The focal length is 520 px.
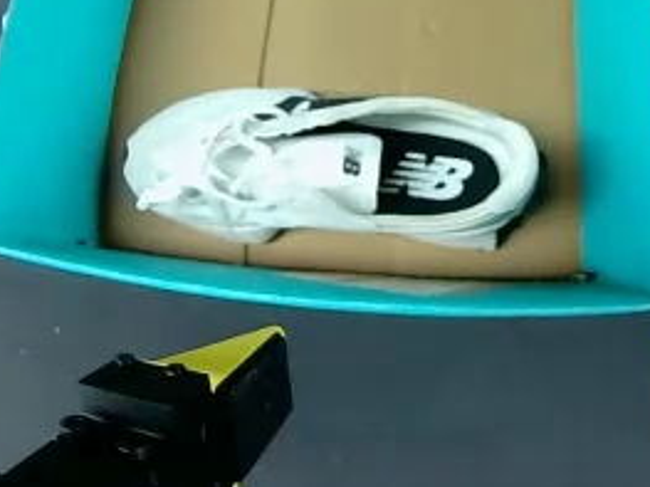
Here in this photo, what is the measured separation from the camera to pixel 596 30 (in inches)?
12.08

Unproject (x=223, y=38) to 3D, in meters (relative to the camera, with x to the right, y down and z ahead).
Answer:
(-0.091, -0.163, 0.408)

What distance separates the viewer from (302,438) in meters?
0.404

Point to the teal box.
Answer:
(315, 278)

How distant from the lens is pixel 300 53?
396 millimetres

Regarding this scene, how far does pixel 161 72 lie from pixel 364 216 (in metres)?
0.233

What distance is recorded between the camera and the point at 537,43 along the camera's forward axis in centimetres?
36.2

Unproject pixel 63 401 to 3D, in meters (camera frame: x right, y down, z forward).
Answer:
(-0.262, 0.157, 0.447)

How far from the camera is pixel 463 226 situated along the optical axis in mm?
305

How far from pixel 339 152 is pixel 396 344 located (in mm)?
161

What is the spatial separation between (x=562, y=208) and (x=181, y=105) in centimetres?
29.4

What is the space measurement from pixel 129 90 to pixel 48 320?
22.4cm

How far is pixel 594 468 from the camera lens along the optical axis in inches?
14.27

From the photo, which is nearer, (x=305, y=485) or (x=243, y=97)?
(x=243, y=97)

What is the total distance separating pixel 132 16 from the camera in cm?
42.4

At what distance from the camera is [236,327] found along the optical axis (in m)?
0.412

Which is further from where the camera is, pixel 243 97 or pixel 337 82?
pixel 337 82

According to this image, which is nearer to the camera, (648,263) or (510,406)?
(648,263)
